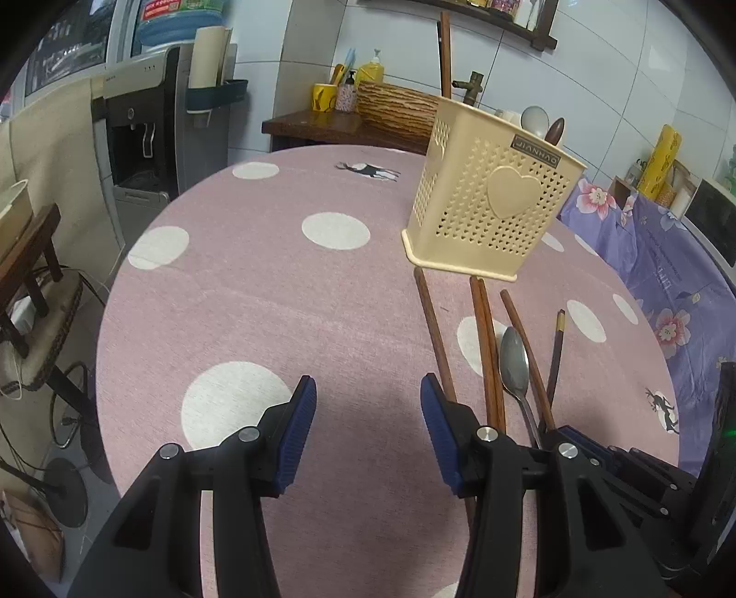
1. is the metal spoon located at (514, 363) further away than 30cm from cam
No.
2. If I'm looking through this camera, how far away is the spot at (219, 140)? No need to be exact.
67cm.
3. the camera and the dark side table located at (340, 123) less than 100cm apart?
Yes.
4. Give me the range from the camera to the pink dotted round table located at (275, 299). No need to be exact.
20cm.
